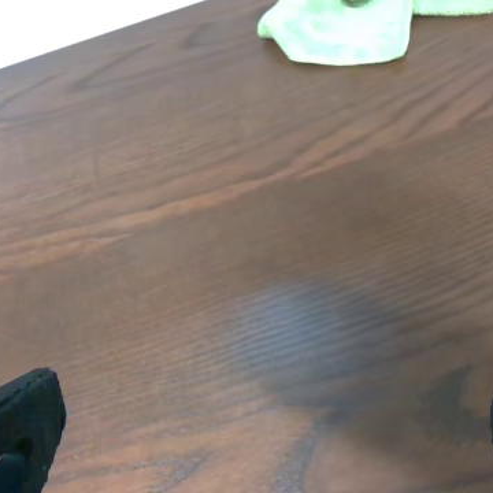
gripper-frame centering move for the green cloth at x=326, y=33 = right: 2.0 in, then up: 3.1 in
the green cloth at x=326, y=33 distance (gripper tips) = 16.9 in
